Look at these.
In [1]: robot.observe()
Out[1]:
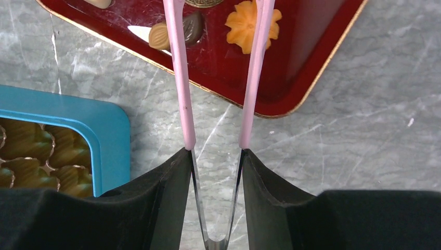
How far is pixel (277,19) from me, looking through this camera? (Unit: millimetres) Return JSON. {"value_mm": 180}
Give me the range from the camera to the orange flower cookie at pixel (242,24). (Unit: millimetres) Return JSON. {"value_mm": 180}
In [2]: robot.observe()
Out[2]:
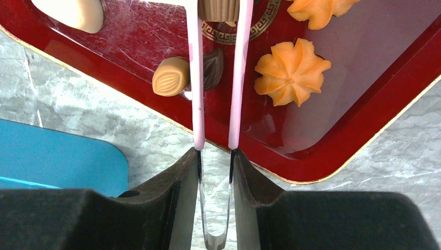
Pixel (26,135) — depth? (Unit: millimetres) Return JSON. {"value_mm": 167}
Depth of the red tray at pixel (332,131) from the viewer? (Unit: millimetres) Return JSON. {"value_mm": 162}
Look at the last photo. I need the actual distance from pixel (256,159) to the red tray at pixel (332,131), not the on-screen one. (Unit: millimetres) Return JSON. {"value_mm": 60}
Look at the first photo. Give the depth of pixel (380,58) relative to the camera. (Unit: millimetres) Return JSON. {"value_mm": 193}
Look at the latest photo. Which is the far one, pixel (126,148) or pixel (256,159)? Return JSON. {"value": "pixel (126,148)"}
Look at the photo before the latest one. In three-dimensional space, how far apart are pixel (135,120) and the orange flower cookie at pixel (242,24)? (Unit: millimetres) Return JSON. {"value_mm": 135}
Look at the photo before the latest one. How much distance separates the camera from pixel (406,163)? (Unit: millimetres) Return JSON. {"value_mm": 224}
